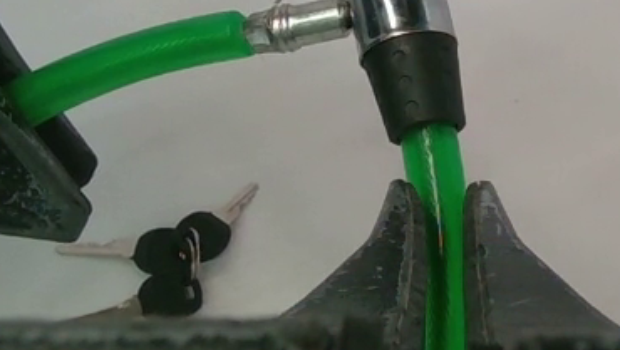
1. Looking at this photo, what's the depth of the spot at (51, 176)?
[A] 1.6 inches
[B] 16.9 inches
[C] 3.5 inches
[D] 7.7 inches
[D]
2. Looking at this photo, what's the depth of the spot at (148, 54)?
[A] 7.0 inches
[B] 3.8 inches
[A]
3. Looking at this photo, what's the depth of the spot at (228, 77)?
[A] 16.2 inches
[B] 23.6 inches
[A]
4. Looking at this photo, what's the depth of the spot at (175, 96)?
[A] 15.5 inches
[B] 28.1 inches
[A]
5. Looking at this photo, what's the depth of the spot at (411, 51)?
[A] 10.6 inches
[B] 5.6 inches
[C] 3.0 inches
[B]
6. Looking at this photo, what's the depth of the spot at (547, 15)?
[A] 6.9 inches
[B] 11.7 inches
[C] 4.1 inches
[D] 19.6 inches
[D]
